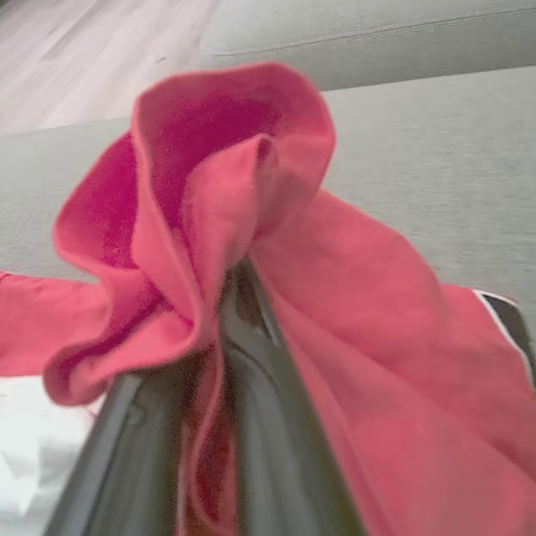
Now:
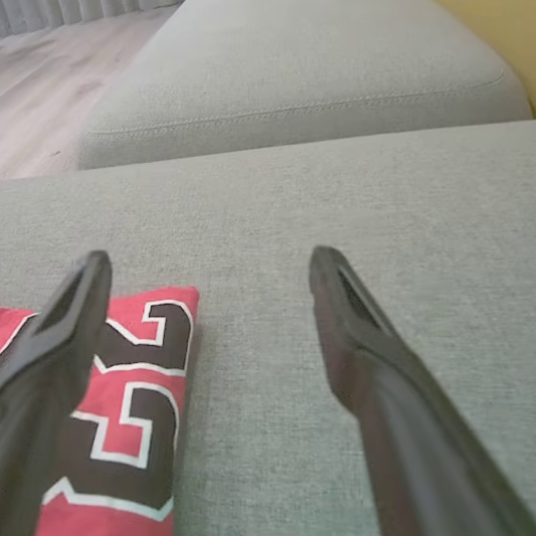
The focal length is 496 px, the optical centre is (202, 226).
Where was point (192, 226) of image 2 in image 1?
[348, 197]
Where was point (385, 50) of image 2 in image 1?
out of view
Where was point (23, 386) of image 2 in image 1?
on the gripper
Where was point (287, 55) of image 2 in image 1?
out of view
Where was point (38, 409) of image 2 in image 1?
on the gripper
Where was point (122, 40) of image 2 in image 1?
out of view
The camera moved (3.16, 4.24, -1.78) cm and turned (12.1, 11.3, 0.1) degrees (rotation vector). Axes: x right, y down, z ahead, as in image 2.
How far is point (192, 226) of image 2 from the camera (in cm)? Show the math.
Same point in image 1: (348, 197)
Lens distortion: small
Corrected for the turn = (348, 197) rotated by (-12.1, -11.3, -0.1) degrees = (247, 302)
Parallax in y = 302 - 226 = 76 px
Pixels from centre = 302 - 226 = 76 px
Depth = (focal length × move down - pixels from centre × move ahead) / parallax = (496 × 4.24 - 76 × (-1.78)) / 76 = (2103.04 - (-135.28)) / 76 = 2238.32 / 76 = 29.5 cm
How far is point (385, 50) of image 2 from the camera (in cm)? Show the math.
Same point in image 1: out of view, so can't triangulate
Depth by eye ≈ 60.6 cm
